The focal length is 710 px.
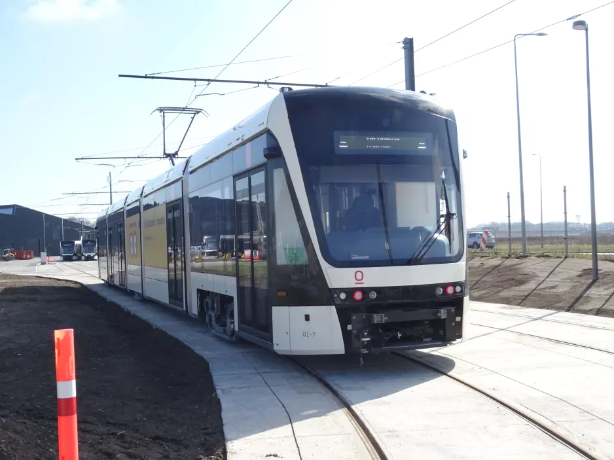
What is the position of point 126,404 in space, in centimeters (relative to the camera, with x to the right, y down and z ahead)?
(-190, 183, 743)

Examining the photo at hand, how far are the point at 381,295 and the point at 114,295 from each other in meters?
19.2

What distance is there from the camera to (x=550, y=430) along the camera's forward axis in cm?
604

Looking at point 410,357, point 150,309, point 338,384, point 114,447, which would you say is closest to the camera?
point 114,447

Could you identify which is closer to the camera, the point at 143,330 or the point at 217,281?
the point at 217,281

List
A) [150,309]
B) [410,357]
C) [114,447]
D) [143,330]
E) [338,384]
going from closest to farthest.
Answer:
[114,447]
[338,384]
[410,357]
[143,330]
[150,309]

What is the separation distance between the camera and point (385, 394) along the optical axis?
775 centimetres

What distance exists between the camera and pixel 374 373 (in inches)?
355

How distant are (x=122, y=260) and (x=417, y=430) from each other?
19461 millimetres

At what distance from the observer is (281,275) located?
349 inches

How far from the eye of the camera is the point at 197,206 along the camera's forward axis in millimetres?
13289

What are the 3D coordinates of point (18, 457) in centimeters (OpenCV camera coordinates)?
(-213, 168, 523)

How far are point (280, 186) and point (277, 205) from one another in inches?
9.9

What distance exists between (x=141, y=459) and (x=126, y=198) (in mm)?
18148

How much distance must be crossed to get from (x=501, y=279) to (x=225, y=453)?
1774 cm

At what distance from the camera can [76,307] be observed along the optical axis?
19859 mm

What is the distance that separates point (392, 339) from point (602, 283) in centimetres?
1178

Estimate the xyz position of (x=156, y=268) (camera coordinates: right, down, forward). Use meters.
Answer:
(-3.84, 0.98, 18.02)

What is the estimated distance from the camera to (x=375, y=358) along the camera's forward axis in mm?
10133

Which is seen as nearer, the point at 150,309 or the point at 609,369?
the point at 609,369

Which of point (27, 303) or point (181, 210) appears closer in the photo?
point (181, 210)

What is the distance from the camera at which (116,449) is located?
5797mm

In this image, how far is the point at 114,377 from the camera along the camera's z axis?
352 inches
